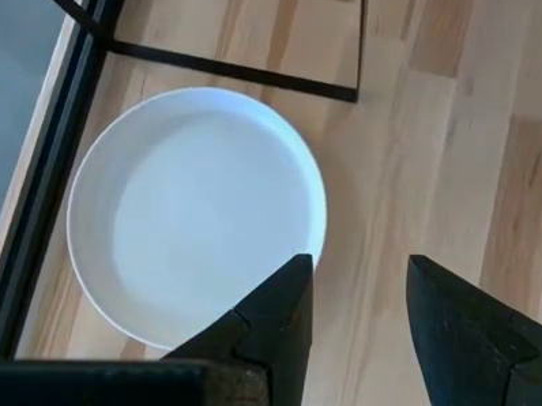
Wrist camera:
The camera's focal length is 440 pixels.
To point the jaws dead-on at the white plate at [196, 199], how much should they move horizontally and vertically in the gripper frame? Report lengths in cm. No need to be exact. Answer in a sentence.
Move 11 centimeters left and 6 centimeters down.
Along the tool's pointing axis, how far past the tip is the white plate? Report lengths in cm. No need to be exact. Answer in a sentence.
I'd say 22 centimeters.
